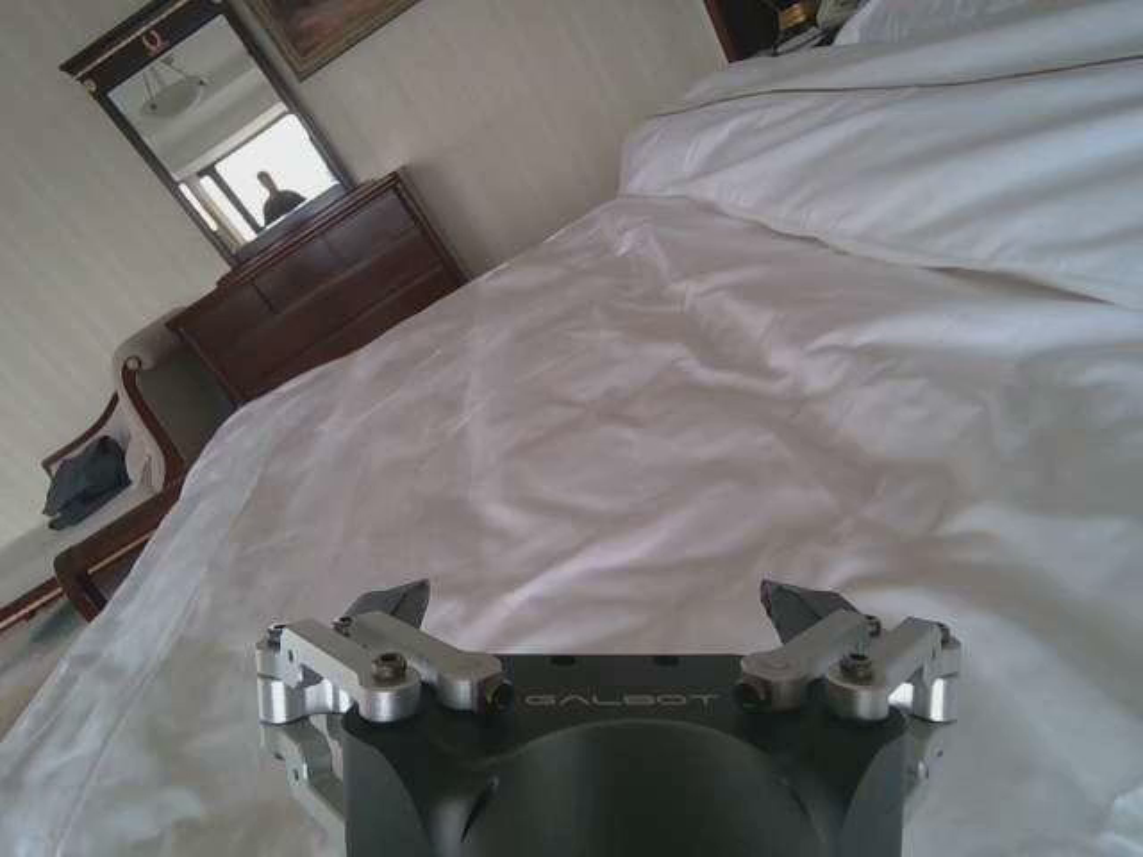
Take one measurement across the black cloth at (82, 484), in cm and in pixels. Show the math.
Physical size ≈ 42.1 cm
Endpoints: (43, 510), (123, 457)
Apparent size = √((123 - 43)² + (510 - 457)²) = 96 px
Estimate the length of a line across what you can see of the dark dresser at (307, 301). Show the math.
Physical size ≈ 112.2 cm
Endpoints: (207, 366), (429, 223)
Apparent size = √((429 - 207)² + (366 - 223)²) = 264 px
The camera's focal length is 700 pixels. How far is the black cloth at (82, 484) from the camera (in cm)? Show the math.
Depth = focal length · physical size / apparent size = 700 · 42.1 / 96 = 307.0 cm
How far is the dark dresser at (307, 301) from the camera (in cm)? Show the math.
Depth = focal length · physical size / apparent size = 700 · 112.2 / 264 = 297.5 cm
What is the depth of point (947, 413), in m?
0.43
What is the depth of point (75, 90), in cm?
289.0
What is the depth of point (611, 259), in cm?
111.0
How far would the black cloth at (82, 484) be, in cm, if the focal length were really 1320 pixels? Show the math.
Depth = focal length · physical size / apparent size = 1320 · 42.1 / 96 = 578.9 cm
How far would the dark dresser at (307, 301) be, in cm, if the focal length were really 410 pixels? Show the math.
Depth = focal length · physical size / apparent size = 410 · 112.2 / 264 = 174.2 cm
